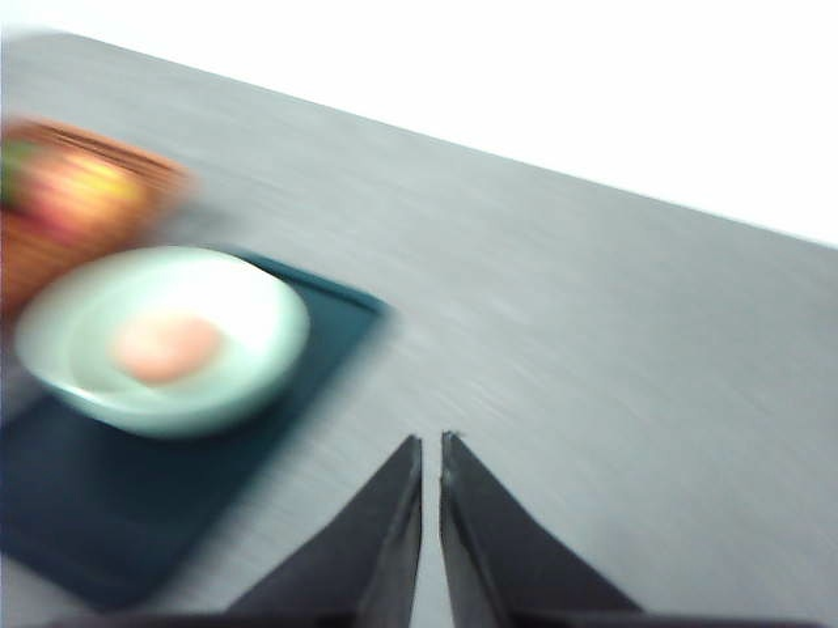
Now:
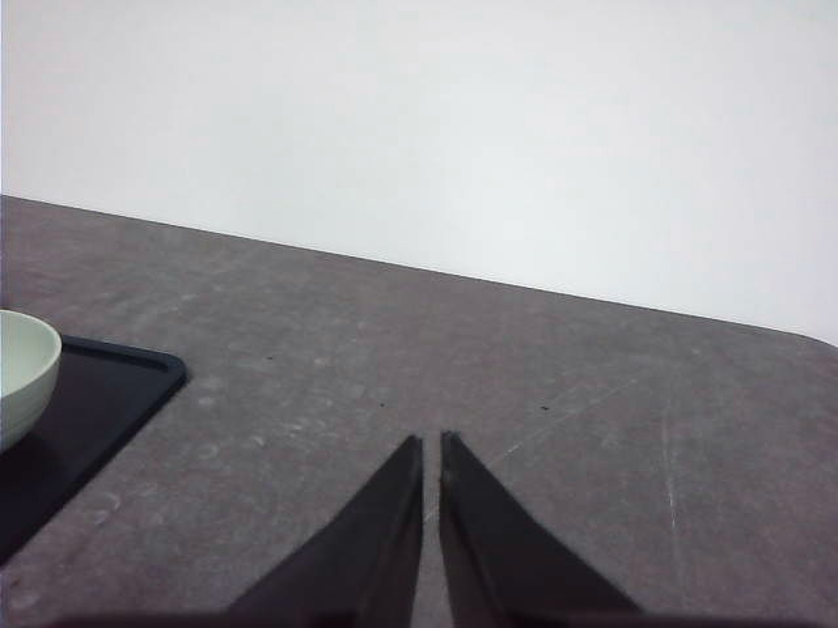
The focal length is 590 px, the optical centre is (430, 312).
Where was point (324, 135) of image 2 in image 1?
[536, 28]
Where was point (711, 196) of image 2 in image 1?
out of view
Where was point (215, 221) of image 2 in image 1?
[409, 117]
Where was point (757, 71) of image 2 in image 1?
out of view
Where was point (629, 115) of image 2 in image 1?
out of view
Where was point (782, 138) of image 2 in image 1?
out of view
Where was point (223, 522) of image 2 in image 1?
hidden
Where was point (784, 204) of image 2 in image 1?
out of view
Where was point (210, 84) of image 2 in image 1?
out of view
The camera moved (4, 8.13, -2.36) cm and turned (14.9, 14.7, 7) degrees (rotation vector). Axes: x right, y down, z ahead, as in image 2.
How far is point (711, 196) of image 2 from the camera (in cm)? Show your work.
Same point in image 1: out of view, so can't triangulate
Depth by eye ≈ 66.3 cm
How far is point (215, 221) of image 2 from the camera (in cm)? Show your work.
Same point in image 1: (409, 117)
Lens distortion: small
Without the rotation = (409, 117) rotated by (-14.9, -14.7, -7) degrees = (242, 286)
Disparity in y = 286 - 221 = 65 px
Pixels from centre = 286 - 312 = -26 px
Depth = (focal length * move down - pixels from centre * move ahead) / disparity = (590 * 8.13 - (-26) * (-2.36)) / 65 = (4796.7 - 61.36) / 65 = 4735.34 / 65 = 72.9 cm
